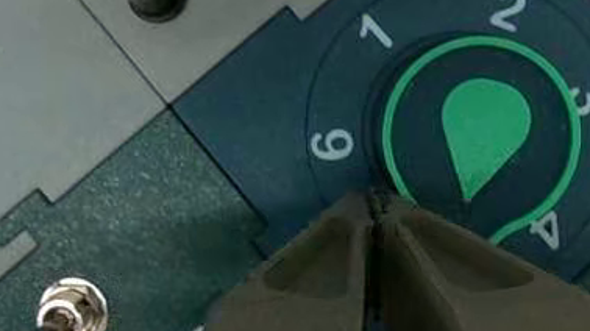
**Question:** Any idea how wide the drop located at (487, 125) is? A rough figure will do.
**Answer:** about 17 mm

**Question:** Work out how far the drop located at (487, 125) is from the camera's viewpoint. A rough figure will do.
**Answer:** about 132 mm

